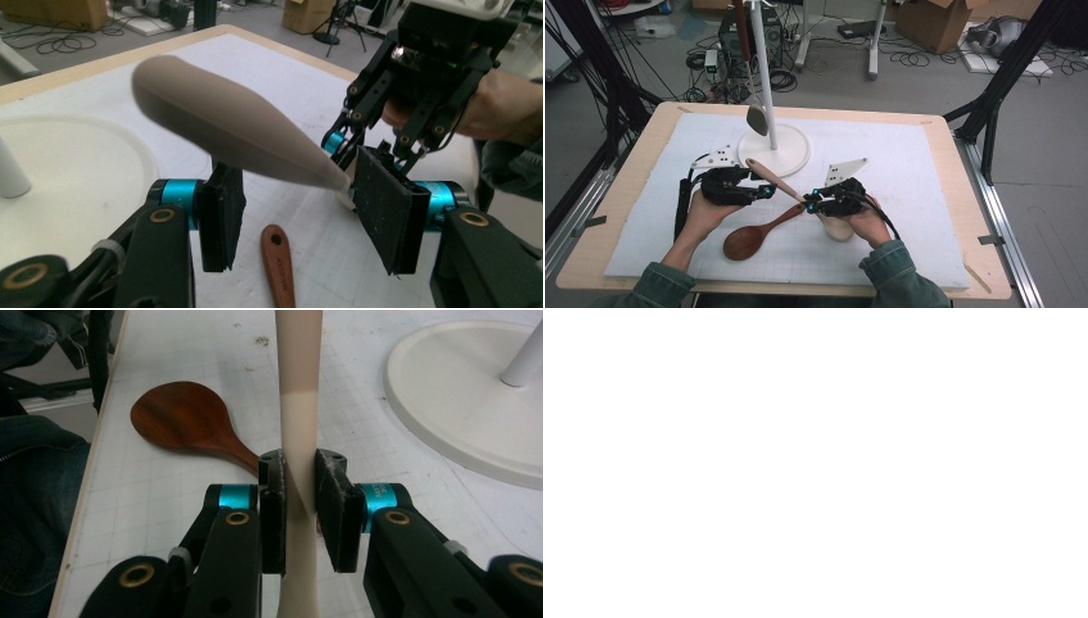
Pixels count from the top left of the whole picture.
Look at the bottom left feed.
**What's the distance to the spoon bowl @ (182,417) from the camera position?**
9.6 in.

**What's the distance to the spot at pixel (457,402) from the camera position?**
9.0 in.

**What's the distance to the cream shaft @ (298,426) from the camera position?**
3.5 in.

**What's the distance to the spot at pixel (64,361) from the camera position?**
61.8 in.

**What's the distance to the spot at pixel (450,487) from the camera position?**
7.7 in.

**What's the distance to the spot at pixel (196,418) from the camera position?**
9.5 in.

